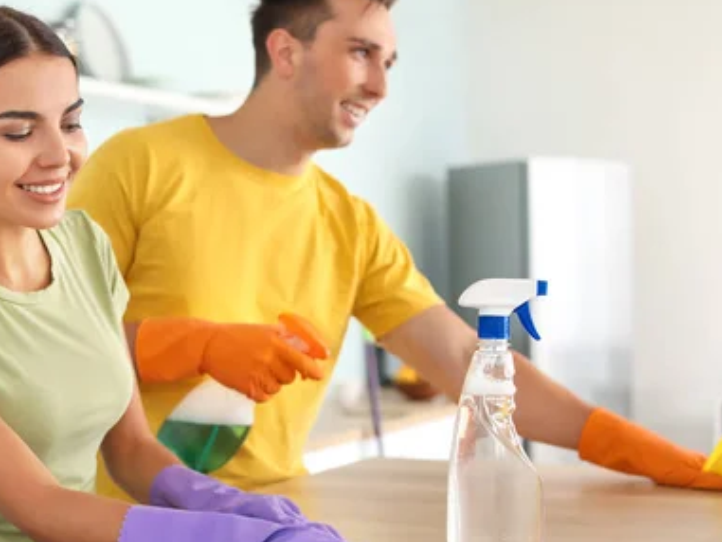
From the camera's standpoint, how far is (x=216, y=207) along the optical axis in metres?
2.16

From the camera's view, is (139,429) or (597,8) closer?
(139,429)

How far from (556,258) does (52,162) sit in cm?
411

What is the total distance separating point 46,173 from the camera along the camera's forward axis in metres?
1.45

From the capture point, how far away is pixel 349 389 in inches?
177

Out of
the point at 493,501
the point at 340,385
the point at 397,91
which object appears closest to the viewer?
the point at 493,501

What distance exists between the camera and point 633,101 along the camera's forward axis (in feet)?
19.7

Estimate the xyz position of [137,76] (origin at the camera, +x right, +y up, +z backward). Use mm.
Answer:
(-609, 529, -3780)

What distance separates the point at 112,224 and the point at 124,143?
5.6 inches

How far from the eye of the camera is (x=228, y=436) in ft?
6.13

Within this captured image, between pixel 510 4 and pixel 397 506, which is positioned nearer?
pixel 397 506

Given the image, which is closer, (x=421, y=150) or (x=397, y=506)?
(x=397, y=506)

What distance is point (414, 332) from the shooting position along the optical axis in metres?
2.24

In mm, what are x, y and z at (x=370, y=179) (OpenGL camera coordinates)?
(35, 342, -5193)

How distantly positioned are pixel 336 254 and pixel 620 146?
3.98 metres

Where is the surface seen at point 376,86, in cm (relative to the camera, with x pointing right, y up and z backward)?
(2, 30, -230)

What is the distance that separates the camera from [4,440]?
52.2 inches

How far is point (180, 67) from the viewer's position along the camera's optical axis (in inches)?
159

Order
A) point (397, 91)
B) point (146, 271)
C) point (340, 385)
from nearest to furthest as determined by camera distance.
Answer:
point (146, 271) < point (340, 385) < point (397, 91)

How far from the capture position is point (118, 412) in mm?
1556

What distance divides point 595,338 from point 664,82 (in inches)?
47.0

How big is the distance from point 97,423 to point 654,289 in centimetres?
472

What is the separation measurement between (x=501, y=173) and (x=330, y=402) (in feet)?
4.27
